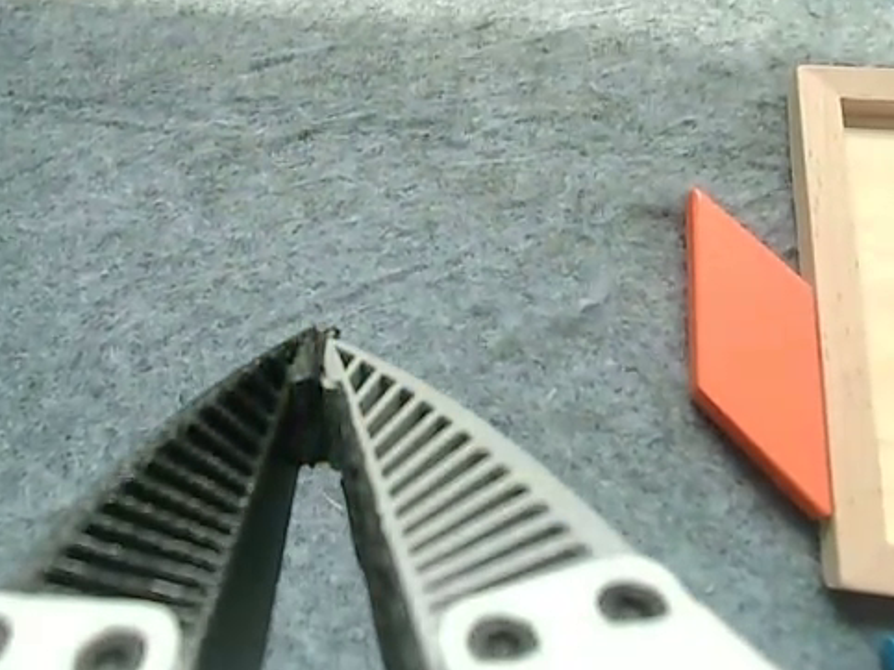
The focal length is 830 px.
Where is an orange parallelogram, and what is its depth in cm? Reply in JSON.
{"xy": [750, 345], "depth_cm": 17.8}
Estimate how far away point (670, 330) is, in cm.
19.0
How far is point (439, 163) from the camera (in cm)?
21.4
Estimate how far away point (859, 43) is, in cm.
21.6
